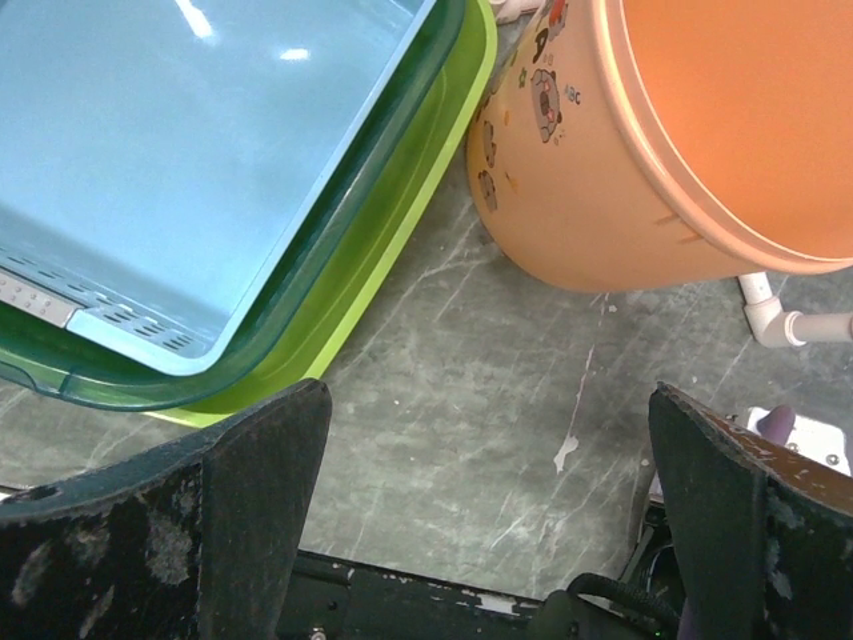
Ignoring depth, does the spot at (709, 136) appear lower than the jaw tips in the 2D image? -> no
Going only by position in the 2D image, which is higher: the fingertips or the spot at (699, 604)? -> the fingertips
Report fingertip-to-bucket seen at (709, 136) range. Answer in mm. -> 412
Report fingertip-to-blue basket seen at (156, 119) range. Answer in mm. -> 328
